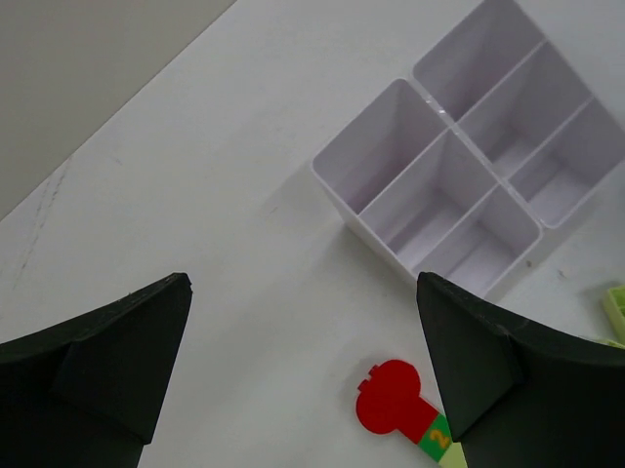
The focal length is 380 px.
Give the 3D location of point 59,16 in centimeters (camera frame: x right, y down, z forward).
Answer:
(-26.6, -23.2, 39.3)

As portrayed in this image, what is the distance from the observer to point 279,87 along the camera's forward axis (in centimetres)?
45.9

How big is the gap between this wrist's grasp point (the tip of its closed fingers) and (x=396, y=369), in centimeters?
20.4

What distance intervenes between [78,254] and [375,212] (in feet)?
1.25

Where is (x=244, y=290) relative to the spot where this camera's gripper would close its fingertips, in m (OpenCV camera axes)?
(-0.068, 0.037, 0.251)

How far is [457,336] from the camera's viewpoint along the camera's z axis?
108mm

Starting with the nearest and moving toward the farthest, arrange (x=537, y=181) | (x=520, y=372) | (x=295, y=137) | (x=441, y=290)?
(x=520, y=372)
(x=441, y=290)
(x=537, y=181)
(x=295, y=137)

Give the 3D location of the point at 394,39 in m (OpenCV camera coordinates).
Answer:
(0.091, -0.232, 0.440)

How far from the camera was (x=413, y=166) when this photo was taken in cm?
27.7

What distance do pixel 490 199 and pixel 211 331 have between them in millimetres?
293

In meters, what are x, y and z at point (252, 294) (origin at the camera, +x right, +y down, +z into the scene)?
(-0.065, 0.058, 0.397)

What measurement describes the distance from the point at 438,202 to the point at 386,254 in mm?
102

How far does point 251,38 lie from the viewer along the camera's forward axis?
490 mm

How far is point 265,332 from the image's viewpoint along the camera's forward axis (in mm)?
383

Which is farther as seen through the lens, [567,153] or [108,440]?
[567,153]

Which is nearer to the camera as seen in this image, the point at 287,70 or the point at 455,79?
the point at 455,79

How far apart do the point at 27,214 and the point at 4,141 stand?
0.329ft

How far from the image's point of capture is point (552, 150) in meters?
0.34

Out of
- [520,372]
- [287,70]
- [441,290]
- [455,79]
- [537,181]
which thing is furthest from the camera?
[287,70]

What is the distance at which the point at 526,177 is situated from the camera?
1.174 feet

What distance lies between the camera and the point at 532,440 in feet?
0.24

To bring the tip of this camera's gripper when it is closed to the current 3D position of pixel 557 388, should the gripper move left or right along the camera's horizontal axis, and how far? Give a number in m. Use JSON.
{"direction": "right", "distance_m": 0.046}

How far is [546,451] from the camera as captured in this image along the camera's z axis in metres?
0.07

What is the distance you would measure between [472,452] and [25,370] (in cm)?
10.3

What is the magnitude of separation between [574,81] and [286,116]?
0.922ft

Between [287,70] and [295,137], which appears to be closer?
[295,137]

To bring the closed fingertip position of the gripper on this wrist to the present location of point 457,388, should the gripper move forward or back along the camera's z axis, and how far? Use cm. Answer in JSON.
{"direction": "back", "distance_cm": 4.0}
